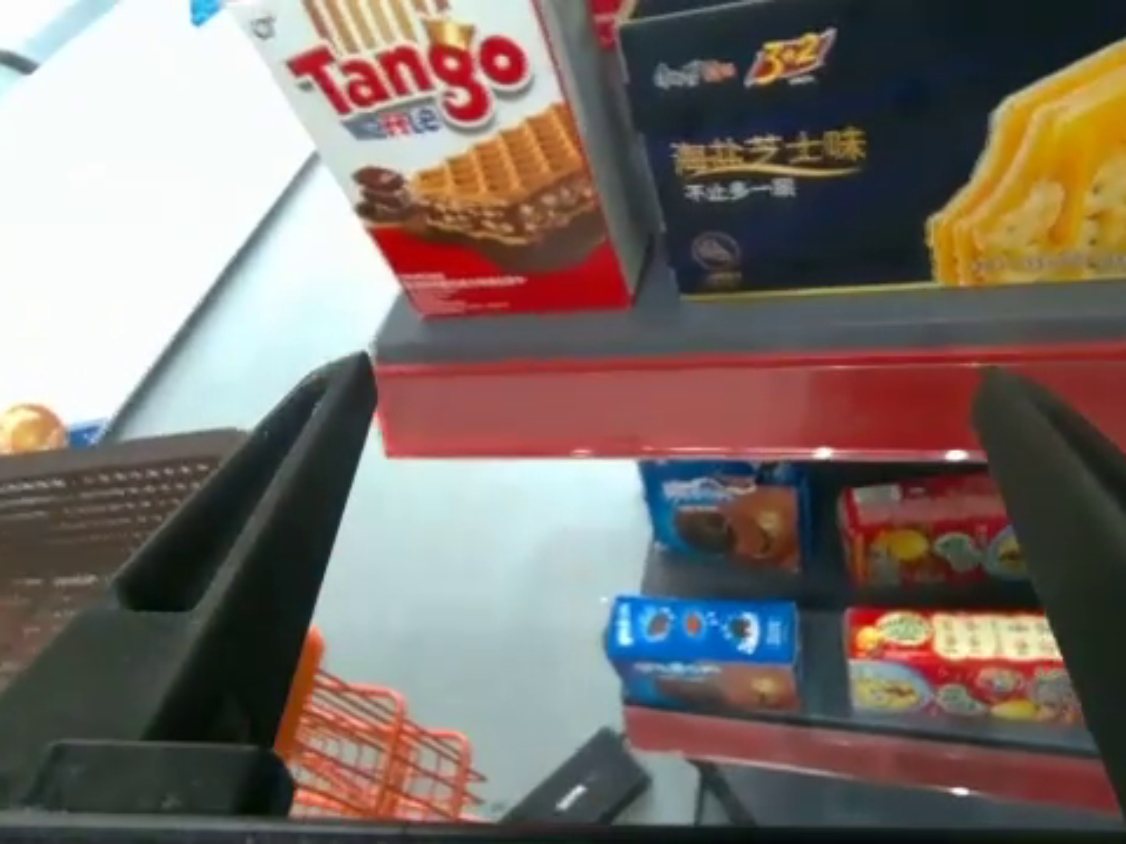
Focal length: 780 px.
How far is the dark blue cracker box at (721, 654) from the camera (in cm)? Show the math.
Actual span ≈ 13.5 cm
Edges: (605, 651), (795, 656)
Apparent span = sqrt((795 - 605)^2 + (656 - 651)^2) = 190 px
Distance = focal length * actual span / apparent span = 780 * 13.5 / 190 = 55.4 cm
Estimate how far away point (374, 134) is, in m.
0.258
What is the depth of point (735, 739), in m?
0.598
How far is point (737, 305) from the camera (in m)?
0.285
